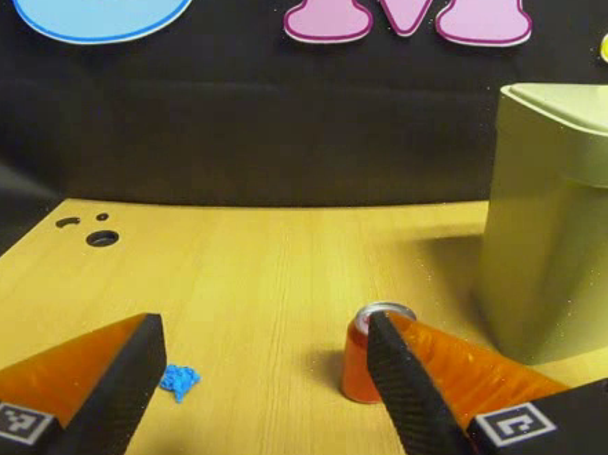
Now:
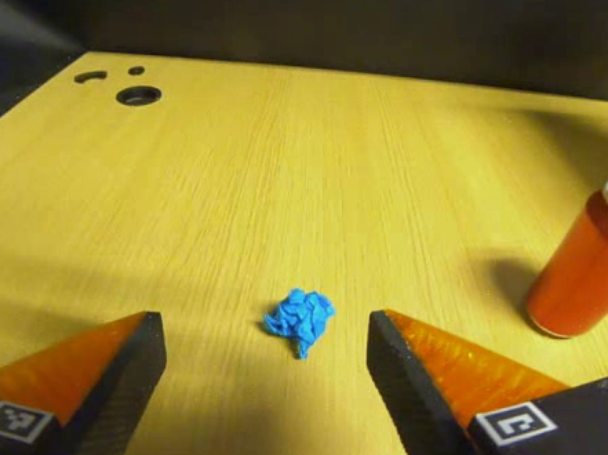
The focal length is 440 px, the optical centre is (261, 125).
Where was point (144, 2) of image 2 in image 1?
[99, 164]
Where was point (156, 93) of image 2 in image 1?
[116, 235]
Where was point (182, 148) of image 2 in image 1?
[127, 278]
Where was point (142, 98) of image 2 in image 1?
[106, 239]
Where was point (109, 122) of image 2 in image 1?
[83, 257]
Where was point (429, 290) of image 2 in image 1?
[271, 372]
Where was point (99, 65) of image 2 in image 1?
[74, 212]
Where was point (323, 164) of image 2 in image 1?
[222, 287]
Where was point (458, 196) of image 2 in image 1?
[318, 306]
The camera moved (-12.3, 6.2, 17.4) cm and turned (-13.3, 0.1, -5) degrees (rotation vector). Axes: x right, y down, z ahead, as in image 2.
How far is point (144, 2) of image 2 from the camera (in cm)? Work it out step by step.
Same point in image 1: (99, 164)
Lens distortion: too large to triangulate
Depth ≈ 52.2 cm
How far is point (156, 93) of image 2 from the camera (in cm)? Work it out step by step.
Same point in image 1: (116, 235)
Lens distortion: too large to triangulate
Depth ≈ 51.3 cm
